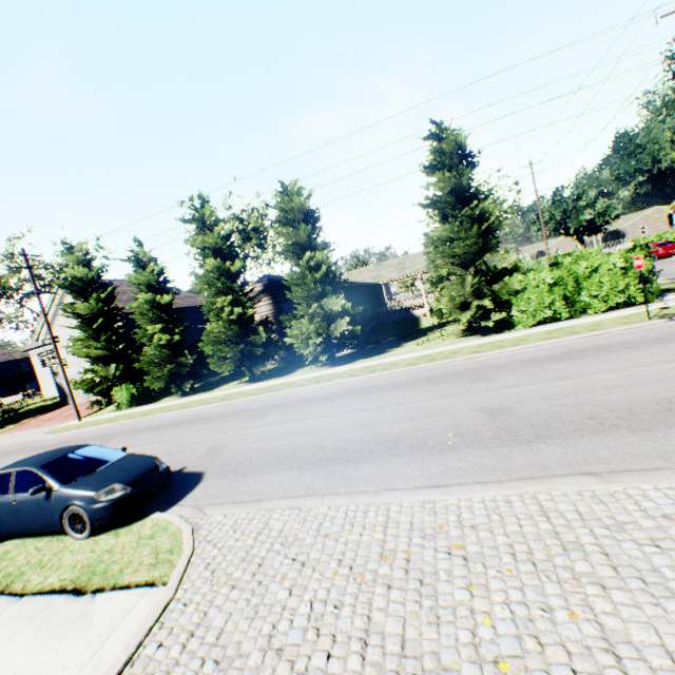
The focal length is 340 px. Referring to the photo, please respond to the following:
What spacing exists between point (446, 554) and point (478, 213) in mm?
15645

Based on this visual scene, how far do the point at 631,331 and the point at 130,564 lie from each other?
50.2 feet

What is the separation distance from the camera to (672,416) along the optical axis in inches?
233

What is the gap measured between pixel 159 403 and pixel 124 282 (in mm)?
21236

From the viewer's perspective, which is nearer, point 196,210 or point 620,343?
point 620,343

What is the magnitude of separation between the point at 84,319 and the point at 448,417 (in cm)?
2567

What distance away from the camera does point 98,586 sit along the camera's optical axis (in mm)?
5164

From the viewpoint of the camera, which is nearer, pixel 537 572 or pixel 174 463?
pixel 537 572

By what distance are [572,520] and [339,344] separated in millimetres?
15929

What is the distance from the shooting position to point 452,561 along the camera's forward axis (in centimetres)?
400

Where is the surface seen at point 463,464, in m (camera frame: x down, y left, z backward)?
(2.29, -2.27, -6.08)

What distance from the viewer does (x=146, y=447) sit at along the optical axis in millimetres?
12633

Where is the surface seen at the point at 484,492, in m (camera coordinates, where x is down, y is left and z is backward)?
(2.37, -2.25, -5.17)

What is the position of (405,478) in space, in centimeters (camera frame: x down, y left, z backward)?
(255, -123, -611)

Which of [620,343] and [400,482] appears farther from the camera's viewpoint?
[620,343]

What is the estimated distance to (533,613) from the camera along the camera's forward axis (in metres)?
3.21

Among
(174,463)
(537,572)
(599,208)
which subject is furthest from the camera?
(599,208)

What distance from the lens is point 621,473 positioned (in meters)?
4.83

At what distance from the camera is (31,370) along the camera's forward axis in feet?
204

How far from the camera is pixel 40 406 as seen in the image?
33688 mm

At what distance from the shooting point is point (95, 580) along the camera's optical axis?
210 inches

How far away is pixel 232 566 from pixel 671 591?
198 inches

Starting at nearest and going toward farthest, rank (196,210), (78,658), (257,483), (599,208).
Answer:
(78,658), (257,483), (196,210), (599,208)
